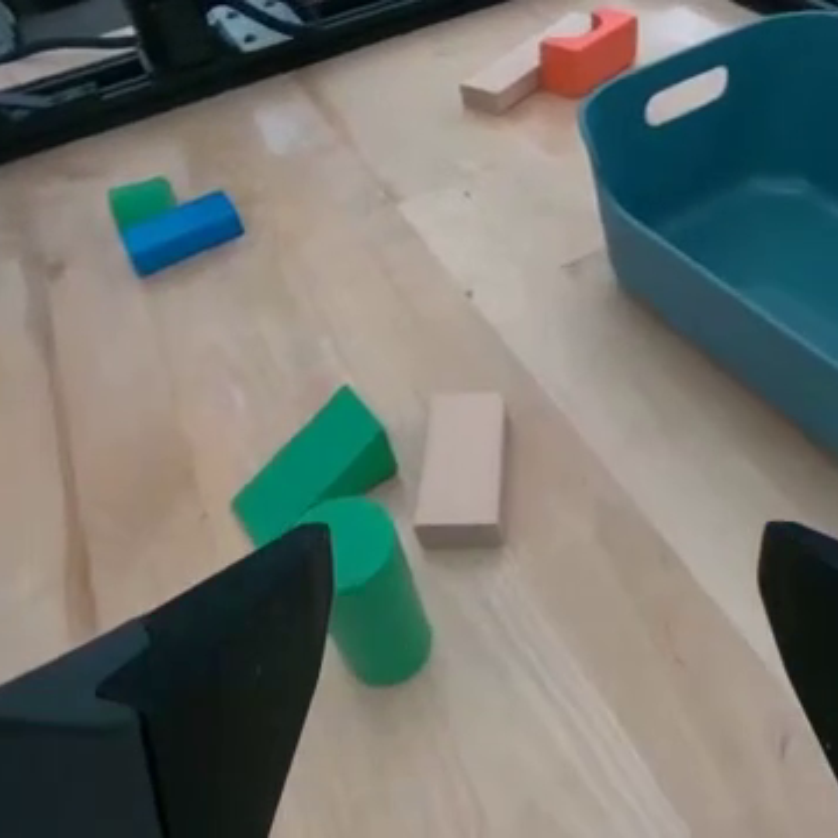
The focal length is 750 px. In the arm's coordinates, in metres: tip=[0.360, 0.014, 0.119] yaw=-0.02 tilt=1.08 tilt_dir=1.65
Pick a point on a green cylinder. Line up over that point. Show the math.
Green cylinder: pixel (375, 594)
Spot straight below the gripper: (589, 795)
Gap right in the picture: about -0.050 m
Gap up in the picture: about 0.038 m
Picture right, in the arm's axes = (cos(yaw), sin(yaw)) = (cos(-0.02), sin(-0.02)) = (1.000, -0.020)
Picture up, in the arm's axes = (-sin(yaw), cos(yaw)) = (0.020, 1.000)
Move = gap right * picture right + gap up * picture up = -0.050 * (1.000, -0.020) + 0.038 * (0.020, 1.000) = (-0.049, 0.039) m
New position = tip + move = (0.360, 0.014) + (-0.049, 0.039) = (0.311, 0.053) m
Distance to move = sqrt((-0.049)^2 + 0.039^2) = 0.063 m
Lined up to begin with (within 0.02 m)? 0.063 >= 0.02, so no
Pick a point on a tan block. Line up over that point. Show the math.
Tan block: pixel (459, 469)
Spot straight below the gripper: (589, 795)
Gap right in the picture: about -0.035 m
Gap up in the picture: about 0.106 m
Picture right, in the arm's axes = (cos(yaw), sin(yaw)) = (cos(-0.02), sin(-0.02)) = (1.000, -0.020)
Picture up, in the arm's axes = (-sin(yaw), cos(yaw)) = (0.020, 1.000)
Move = gap right * picture right + gap up * picture up = -0.035 * (1.000, -0.020) + 0.106 * (0.020, 1.000) = (-0.033, 0.107) m
New position = tip + move = (0.360, 0.014) + (-0.033, 0.107) = (0.327, 0.121) m
Distance to move = sqrt((-0.033)^2 + 0.107^2) = 0.112 m
Lined up to begin with (within 0.02 m)? 0.112 >= 0.02, so no
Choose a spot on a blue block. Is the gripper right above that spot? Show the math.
Blue block: pixel (185, 233)
Spot straight below the gripper: (589, 795)
Gap right in the picture: about -0.179 m
Gap up in the picture: about 0.269 m
Picture right, in the arm's axes = (cos(yaw), sin(yaw)) = (cos(-0.02), sin(-0.02)) = (1.000, -0.020)
Picture up, in the arm's axes = (-sin(yaw), cos(yaw)) = (0.020, 1.000)
Move = gap right * picture right + gap up * picture up = -0.179 * (1.000, -0.020) + 0.269 * (0.020, 1.000) = (-0.174, 0.273) m
New position = tip + move = (0.360, 0.014) + (-0.174, 0.273) = (0.186, 0.287) m
Distance to move = sqrt((-0.174)^2 + 0.273^2) = 0.324 m
Lined up (within 0.02 m)? 0.324 >= 0.02, so no
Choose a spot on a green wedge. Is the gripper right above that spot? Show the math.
Green wedge: pixel (310, 469)
Spot straight below the gripper: (589, 795)
Gap right in the picture: about -0.089 m
Gap up in the picture: about 0.110 m
Picture right, in the arm's axes = (cos(yaw), sin(yaw)) = (cos(-0.02), sin(-0.02)) = (1.000, -0.020)
Picture up, in the arm's axes = (-sin(yaw), cos(yaw)) = (0.020, 1.000)
Move = gap right * picture right + gap up * picture up = -0.089 * (1.000, -0.020) + 0.110 * (0.020, 1.000) = (-0.087, 0.112) m
New position = tip + move = (0.360, 0.014) + (-0.087, 0.112) = (0.273, 0.126) m
Distance to move = sqrt((-0.087)^2 + 0.112^2) = 0.142 m
Lined up (within 0.02 m)? 0.142 >= 0.02, so no
